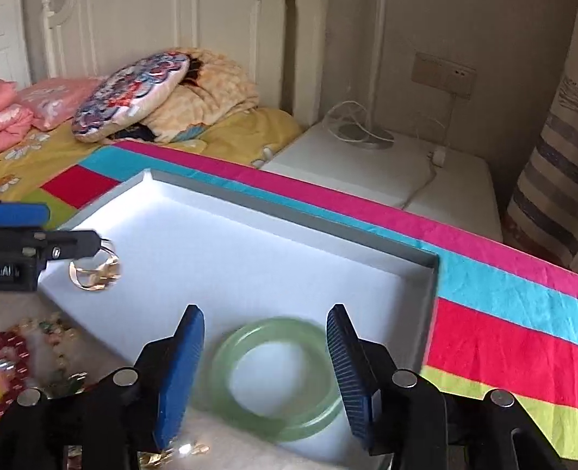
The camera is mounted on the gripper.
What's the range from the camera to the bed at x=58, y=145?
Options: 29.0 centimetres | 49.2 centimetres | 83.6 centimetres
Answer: 83.6 centimetres
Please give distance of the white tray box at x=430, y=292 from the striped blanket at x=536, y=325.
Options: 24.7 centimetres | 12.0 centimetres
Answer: 12.0 centimetres
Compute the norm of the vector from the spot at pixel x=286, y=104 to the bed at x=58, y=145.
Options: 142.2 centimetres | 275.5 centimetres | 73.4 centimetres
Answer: 73.4 centimetres
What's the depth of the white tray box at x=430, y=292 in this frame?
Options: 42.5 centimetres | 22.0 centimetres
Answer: 22.0 centimetres
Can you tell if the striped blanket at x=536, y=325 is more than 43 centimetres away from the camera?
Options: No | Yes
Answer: No
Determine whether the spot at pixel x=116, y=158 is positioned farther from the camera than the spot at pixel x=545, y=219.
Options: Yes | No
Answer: No
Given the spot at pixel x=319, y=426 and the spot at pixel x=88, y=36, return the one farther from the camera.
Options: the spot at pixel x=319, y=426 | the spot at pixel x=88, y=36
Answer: the spot at pixel x=88, y=36
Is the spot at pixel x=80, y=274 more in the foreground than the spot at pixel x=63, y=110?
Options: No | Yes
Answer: Yes
